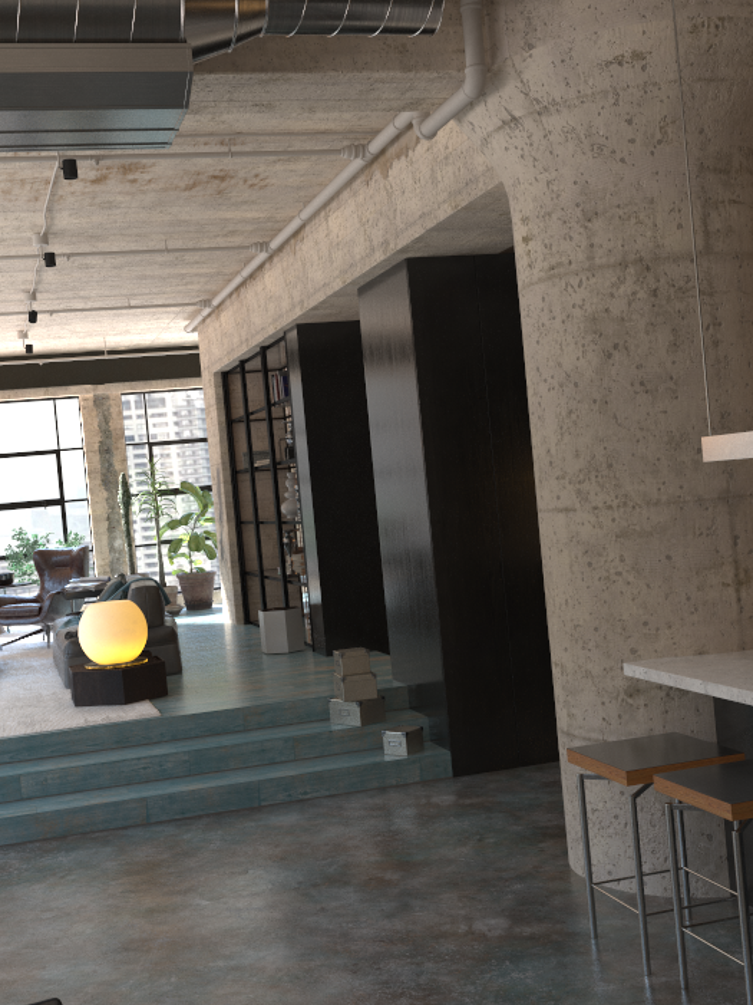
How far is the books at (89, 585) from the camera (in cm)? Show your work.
Edge pixels: (63, 587), (105, 586)
Real size ~ 38.1 cm
Size in pixels = sqrt((105 - 63)**2 + (587 - 586)**2) = 42 px
Focal length ~ 1270 px
Depth = focal length * real size / size in pixels = 1270 * 38.1 / 42 = 1152.1 cm
